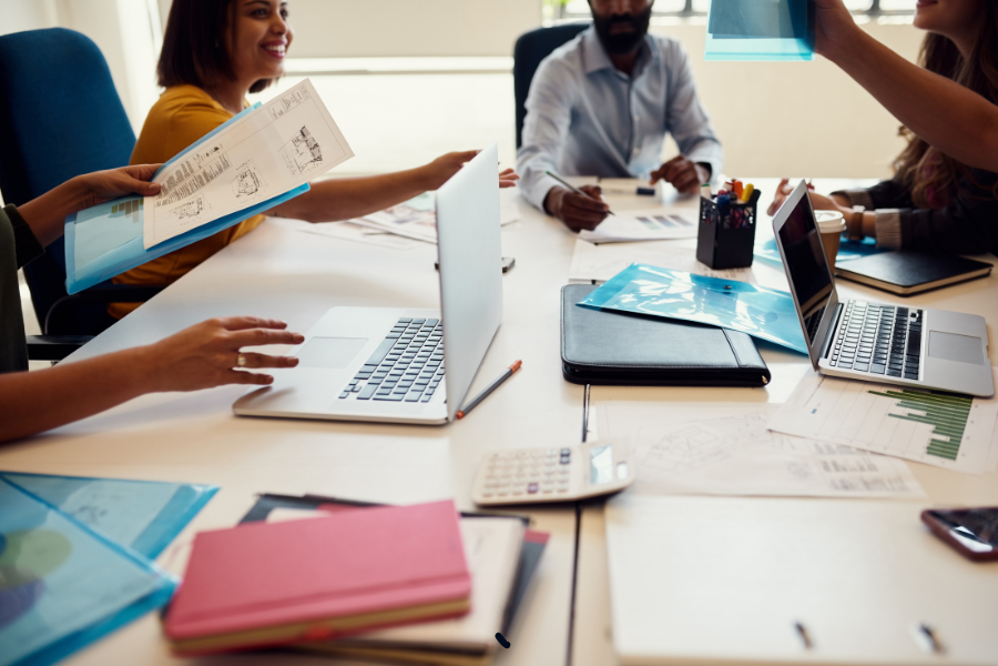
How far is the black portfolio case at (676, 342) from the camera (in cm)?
95.8
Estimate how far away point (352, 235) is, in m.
1.640
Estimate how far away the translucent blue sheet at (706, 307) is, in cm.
115.0
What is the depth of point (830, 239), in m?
1.258
